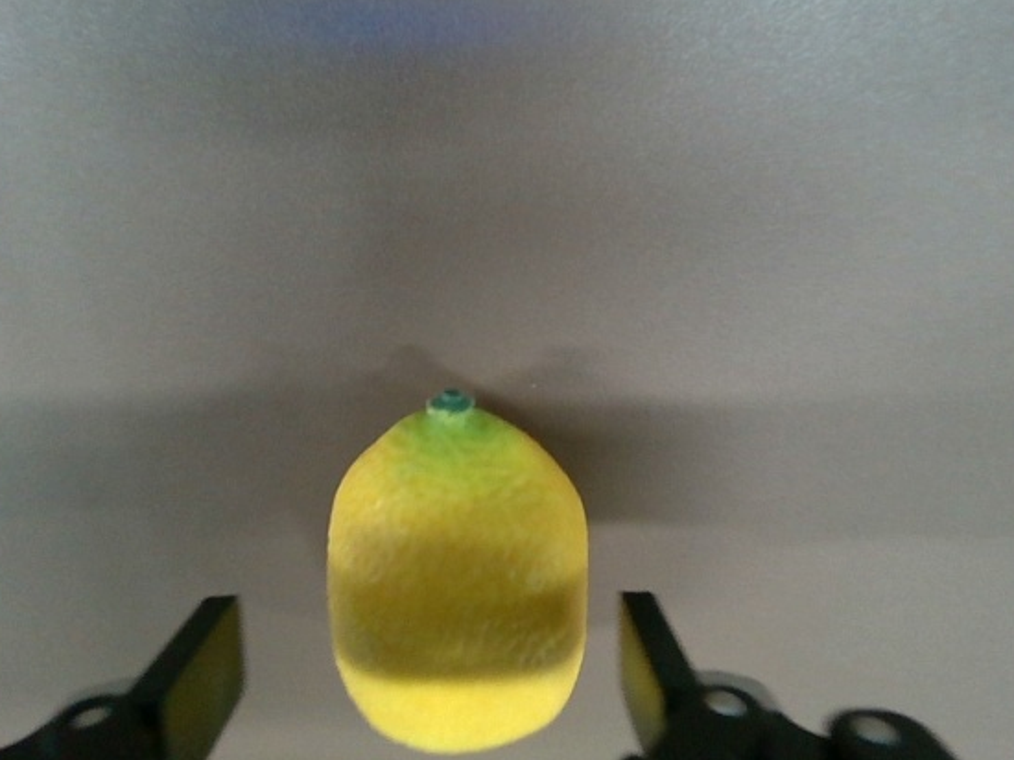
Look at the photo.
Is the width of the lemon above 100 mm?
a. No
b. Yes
a.
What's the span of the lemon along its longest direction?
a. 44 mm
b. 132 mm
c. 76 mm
c.
